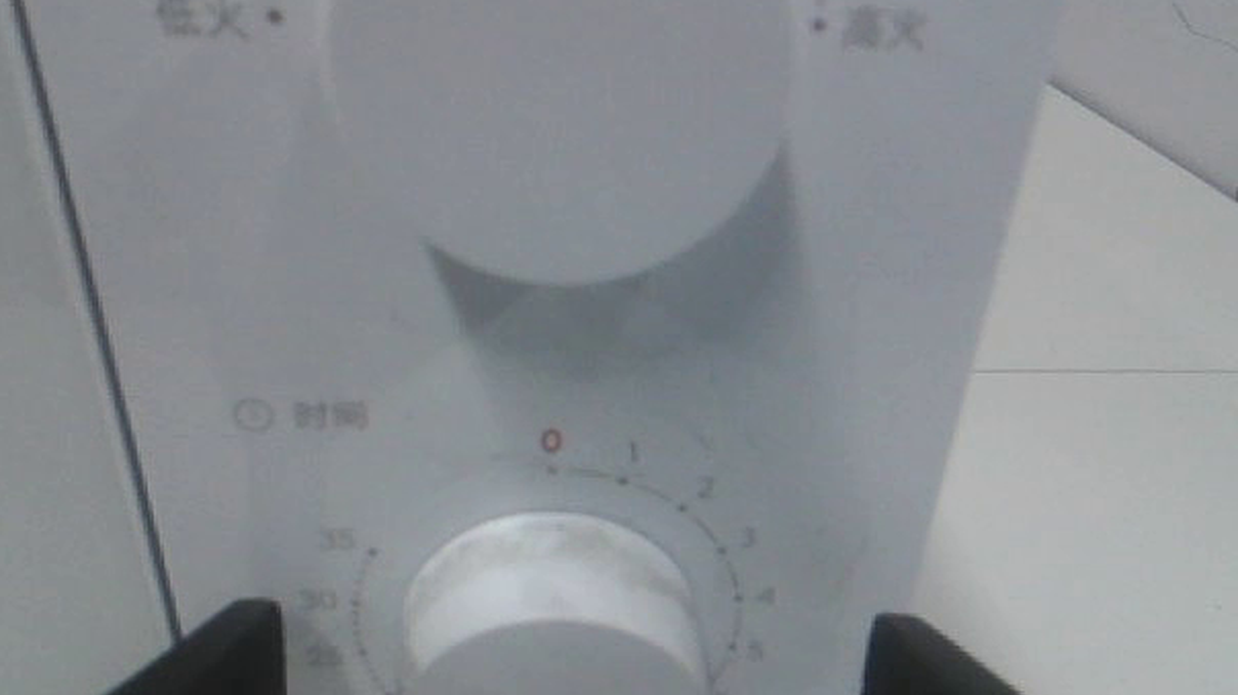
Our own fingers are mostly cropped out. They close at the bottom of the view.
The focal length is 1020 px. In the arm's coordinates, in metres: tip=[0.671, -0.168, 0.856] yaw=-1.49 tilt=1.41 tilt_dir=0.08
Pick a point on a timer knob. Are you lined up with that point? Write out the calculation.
Timer knob: at (544, 603)
Going straight down, the gripper lands at: (586, 678)
Offset right in the picture: about -0.005 m
Offset up in the picture: about -0.006 m, ignoring height (the point only appears above the landing spot because of the viewpoint)
Picture right, in the arm's axes = (cos(yaw), sin(yaw)) = (cos(-1.49), sin(-1.49)) = (0.081, -0.997)
Picture up, in the arm's axes = (-sin(yaw), cos(yaw)) = (0.997, 0.081)
Move = offset right * picture right + offset up * picture up = -0.005 * (0.081, -0.997) + (-0.006) * (0.997, 0.081) = (-0.006, 0.004) m
Target = tip + move = (0.671, -0.168) + (-0.006, 0.004) = (0.665, -0.164) m
Distance to move = sqrt((-0.006)^2 + 0.004^2) = 0.007 m
Lined up (within 0.02 m)? 0.007 < 0.02, so yes
